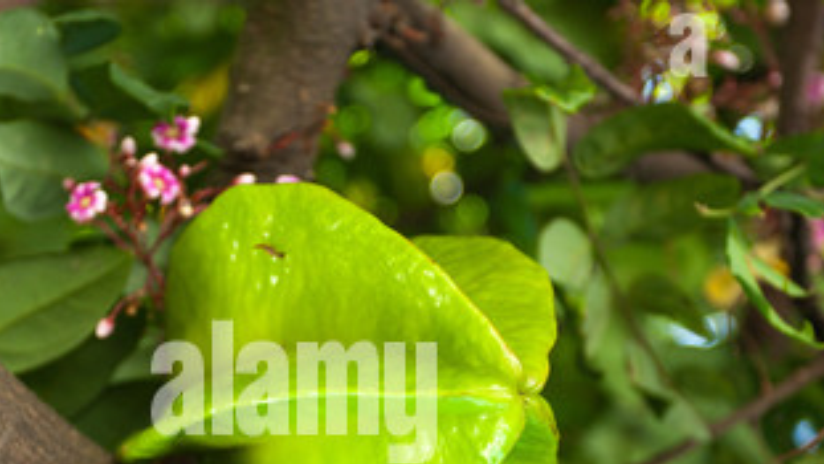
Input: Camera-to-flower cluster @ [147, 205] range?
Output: 41.5 cm.
